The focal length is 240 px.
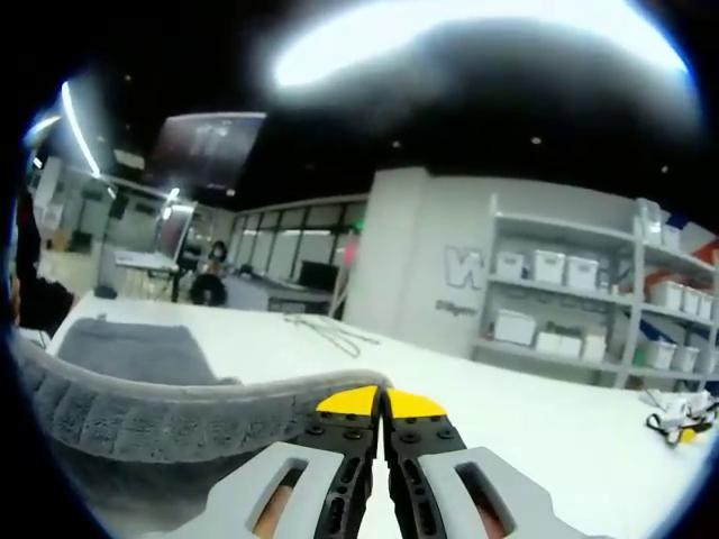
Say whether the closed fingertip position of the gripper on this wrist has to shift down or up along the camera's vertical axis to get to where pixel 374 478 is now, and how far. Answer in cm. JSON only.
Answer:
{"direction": "down", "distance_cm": 16.5}

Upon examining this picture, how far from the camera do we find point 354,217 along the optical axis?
154.59 inches

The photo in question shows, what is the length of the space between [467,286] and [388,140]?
2001mm

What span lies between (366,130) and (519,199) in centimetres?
197.7

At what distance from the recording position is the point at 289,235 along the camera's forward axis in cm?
471.5

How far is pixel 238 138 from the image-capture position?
2.214 feet

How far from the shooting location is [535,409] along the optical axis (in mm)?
413

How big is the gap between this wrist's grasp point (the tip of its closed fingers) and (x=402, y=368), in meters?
0.56

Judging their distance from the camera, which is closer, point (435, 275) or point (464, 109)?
point (464, 109)

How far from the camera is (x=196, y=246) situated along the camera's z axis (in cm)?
327.4

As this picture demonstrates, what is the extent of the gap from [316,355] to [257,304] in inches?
78.67

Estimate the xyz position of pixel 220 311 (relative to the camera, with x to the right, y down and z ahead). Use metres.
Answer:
(-0.580, 0.120, 0.762)

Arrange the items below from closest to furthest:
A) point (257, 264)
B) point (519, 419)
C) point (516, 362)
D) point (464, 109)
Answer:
point (519, 419) → point (464, 109) → point (516, 362) → point (257, 264)

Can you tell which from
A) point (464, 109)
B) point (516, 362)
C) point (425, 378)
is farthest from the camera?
point (516, 362)

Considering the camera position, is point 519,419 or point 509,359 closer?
point 519,419

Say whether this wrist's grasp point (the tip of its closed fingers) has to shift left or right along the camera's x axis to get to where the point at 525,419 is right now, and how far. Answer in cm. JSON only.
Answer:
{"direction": "right", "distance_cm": 30.7}

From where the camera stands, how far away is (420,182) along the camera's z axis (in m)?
2.75

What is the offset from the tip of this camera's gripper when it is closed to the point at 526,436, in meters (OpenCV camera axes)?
(0.263, 0.228, 0.168)

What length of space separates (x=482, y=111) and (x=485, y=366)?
7.096 feet

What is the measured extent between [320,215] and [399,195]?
2.00 meters

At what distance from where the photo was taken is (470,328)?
240.2cm

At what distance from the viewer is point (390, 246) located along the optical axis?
2.83 metres

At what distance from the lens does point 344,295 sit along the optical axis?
2961 mm

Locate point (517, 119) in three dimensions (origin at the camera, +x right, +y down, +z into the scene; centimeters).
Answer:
(132.3, -148.6, 153.6)

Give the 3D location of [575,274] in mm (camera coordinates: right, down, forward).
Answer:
(1610, -43, 1405)

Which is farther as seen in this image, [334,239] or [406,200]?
[334,239]

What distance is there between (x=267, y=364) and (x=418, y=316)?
94.46 inches
